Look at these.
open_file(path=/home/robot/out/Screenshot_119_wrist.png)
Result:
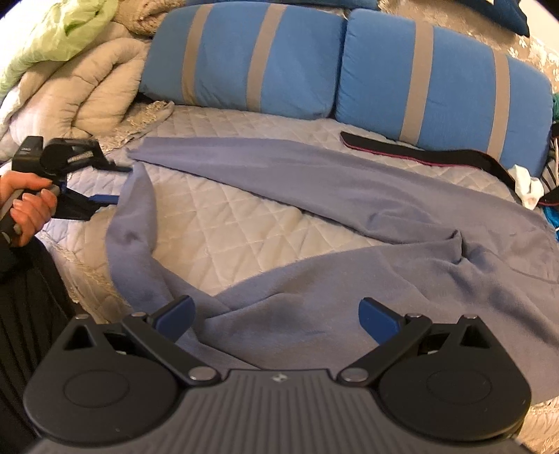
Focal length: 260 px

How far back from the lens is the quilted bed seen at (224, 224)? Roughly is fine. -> 13 inches.
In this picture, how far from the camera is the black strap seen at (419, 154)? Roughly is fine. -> 19 inches.
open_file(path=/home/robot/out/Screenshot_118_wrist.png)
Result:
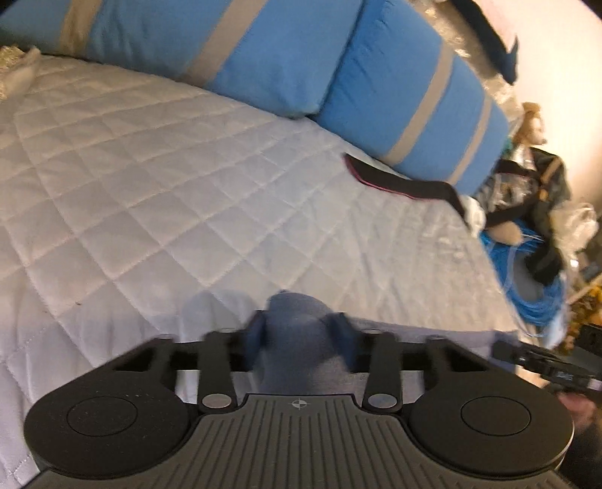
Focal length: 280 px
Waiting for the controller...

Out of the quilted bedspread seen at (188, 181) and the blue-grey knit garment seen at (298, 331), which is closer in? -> The blue-grey knit garment.
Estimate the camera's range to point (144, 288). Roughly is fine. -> 6 inches.
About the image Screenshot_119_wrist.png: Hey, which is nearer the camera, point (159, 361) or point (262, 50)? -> Point (159, 361).
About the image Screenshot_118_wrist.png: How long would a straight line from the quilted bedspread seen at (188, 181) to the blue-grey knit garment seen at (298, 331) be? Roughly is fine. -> 7 inches.
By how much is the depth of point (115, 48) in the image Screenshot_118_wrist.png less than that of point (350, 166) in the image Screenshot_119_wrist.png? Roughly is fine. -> 7 inches.
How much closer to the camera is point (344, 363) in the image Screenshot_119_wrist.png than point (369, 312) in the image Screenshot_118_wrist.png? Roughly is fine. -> 2 inches.
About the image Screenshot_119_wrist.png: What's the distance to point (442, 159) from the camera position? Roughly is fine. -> 18 inches.
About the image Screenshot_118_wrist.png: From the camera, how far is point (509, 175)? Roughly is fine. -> 26 inches.
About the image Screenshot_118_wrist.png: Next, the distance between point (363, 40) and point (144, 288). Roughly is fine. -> 20 inches.
